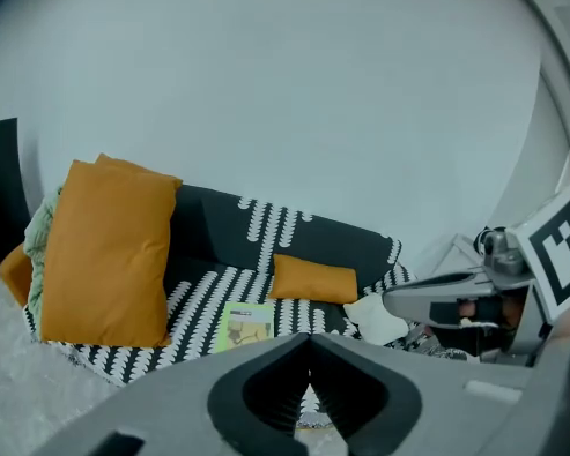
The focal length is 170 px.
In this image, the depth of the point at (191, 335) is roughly 439 mm.
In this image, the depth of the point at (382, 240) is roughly 751 mm.
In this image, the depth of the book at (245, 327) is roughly 471 mm.
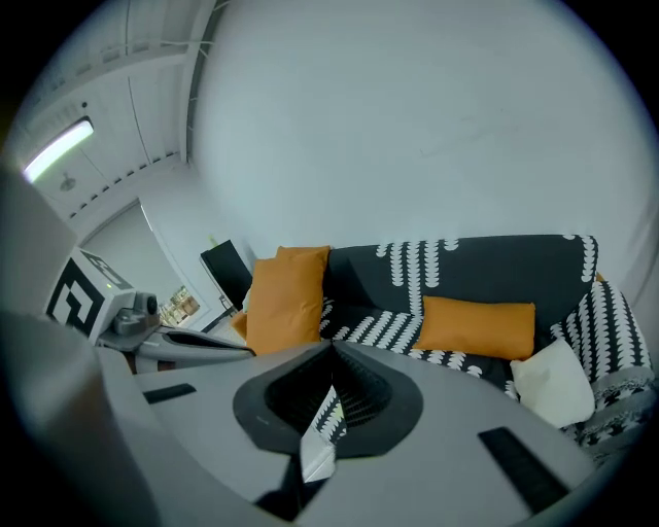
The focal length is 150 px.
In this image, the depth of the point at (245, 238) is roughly 1773 mm.
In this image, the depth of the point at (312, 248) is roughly 820 mm.
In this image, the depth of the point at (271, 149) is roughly 738 mm.
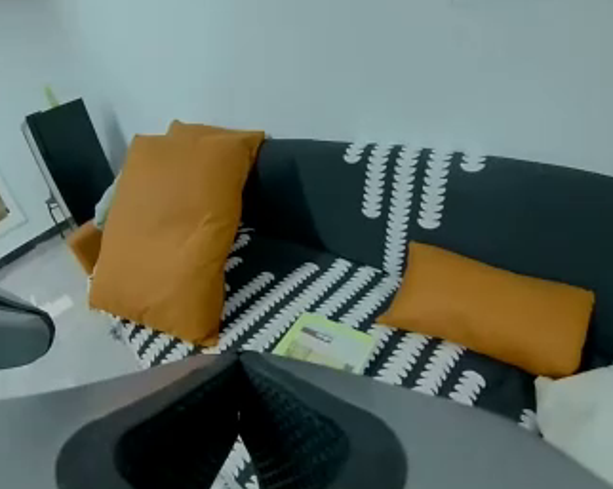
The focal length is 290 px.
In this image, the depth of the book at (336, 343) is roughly 543 mm.
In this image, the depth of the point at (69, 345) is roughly 1097 mm.
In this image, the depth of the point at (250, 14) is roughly 627 mm.
